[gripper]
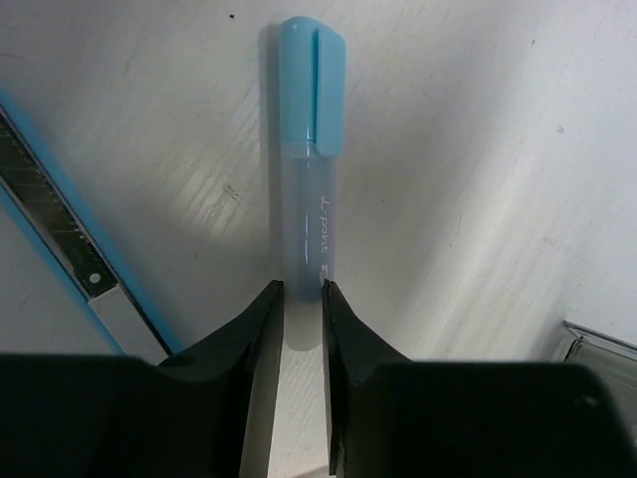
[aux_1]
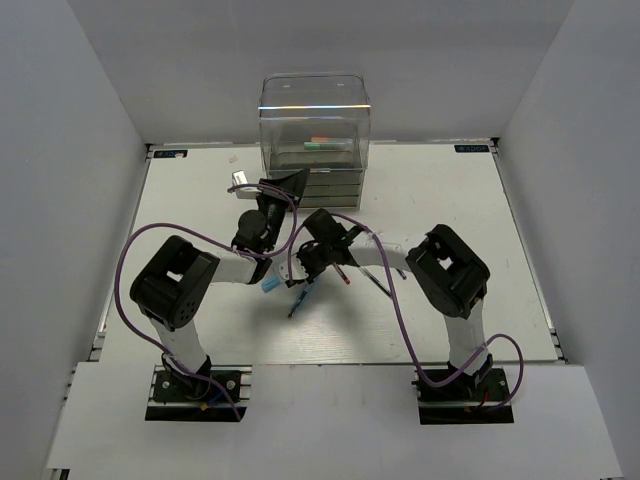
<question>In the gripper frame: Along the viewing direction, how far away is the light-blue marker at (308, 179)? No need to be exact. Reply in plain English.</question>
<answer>The picture puts the light-blue marker at (308, 179) at a depth of 14 cm.</answer>
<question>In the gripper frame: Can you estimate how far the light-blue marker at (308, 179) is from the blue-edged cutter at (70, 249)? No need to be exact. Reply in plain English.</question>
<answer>The blue-edged cutter at (70, 249) and the light-blue marker at (308, 179) are 8 cm apart.</answer>
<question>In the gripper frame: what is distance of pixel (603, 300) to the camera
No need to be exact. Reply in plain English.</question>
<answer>The camera sees pixel (603, 300) at a depth of 27 cm.</answer>
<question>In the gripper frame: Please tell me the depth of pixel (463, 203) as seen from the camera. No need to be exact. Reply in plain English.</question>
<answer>Pixel (463, 203) appears at a camera distance of 19 cm.</answer>
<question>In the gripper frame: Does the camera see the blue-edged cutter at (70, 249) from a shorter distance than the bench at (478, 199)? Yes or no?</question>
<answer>Yes</answer>
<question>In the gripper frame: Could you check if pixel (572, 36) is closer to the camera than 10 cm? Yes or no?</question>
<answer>No</answer>
